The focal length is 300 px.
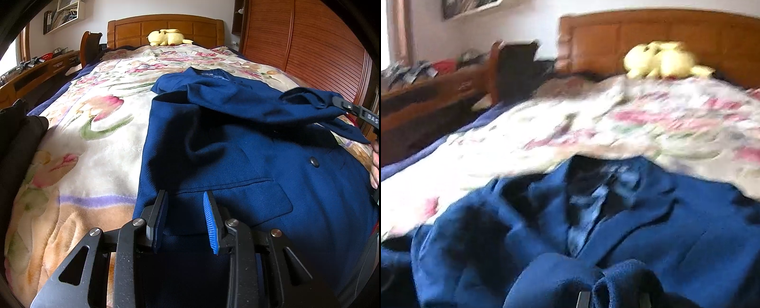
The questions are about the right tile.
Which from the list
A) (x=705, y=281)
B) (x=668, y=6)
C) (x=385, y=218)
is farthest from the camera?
(x=668, y=6)

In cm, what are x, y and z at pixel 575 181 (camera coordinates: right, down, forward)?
(0.8, 4.1, 44.9)

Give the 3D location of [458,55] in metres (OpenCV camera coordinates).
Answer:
(-0.873, -0.800, 2.187)

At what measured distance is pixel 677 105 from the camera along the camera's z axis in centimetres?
114.7

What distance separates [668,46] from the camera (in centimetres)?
149.2

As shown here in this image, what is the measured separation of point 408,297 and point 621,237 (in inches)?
9.26

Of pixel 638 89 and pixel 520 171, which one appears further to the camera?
pixel 638 89

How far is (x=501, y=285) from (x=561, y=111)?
0.94 meters

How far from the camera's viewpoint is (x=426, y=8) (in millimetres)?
1829

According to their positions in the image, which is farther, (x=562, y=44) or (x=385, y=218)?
(x=562, y=44)

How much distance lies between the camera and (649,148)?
2.084 feet

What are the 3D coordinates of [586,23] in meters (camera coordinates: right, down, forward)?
(0.074, -0.847, 1.832)

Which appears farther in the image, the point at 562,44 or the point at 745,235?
the point at 562,44

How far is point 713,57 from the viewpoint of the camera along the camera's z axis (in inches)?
61.40

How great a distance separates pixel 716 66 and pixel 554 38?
106.0 centimetres

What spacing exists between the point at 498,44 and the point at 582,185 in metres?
1.07

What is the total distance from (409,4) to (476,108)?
0.94 m

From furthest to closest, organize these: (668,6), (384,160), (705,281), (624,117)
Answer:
(668,6), (384,160), (624,117), (705,281)

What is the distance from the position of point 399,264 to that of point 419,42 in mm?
2004

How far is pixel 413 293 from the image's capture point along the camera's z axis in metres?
0.26

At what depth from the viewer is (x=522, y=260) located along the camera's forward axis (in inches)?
11.44

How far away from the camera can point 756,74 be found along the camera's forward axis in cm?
146.9

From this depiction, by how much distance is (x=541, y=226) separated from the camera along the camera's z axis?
1.145 ft
